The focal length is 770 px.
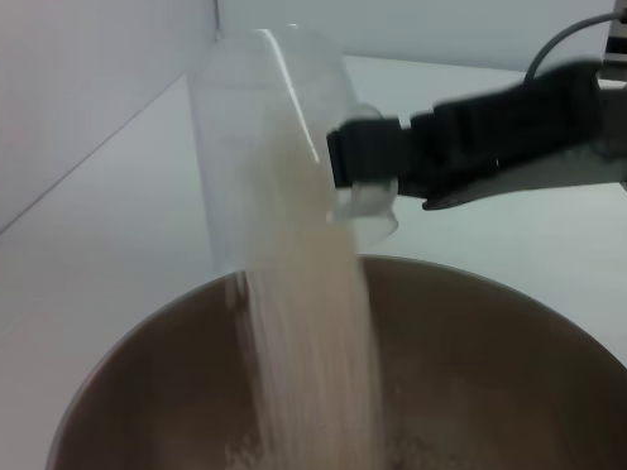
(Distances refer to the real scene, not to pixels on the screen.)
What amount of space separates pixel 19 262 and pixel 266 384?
0.788ft

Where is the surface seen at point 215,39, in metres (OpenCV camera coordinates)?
(-0.107, -0.213, 0.833)

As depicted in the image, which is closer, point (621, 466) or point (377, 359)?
point (621, 466)

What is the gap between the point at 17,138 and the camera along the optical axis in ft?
1.782

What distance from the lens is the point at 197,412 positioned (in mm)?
352

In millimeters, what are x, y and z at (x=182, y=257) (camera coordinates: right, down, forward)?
(-89, 15, 521)

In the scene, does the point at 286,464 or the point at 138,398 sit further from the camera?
the point at 286,464

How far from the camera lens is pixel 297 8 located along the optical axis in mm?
799

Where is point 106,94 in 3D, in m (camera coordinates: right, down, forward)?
(-0.174, -0.119, 0.644)

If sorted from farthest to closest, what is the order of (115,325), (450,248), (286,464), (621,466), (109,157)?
(109,157) > (450,248) > (115,325) > (286,464) > (621,466)

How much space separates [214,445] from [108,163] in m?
0.331

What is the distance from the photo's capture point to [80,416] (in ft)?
0.951

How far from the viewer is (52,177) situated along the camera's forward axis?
592 mm

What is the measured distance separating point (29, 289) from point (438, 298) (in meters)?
0.271

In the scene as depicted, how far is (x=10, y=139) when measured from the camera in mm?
537

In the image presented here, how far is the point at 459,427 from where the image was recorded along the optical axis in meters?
0.377

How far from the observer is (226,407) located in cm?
36.1

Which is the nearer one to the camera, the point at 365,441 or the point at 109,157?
the point at 365,441

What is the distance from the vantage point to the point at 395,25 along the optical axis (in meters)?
0.780

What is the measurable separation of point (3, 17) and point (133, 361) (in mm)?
302

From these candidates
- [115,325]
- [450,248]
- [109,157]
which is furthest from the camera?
[109,157]
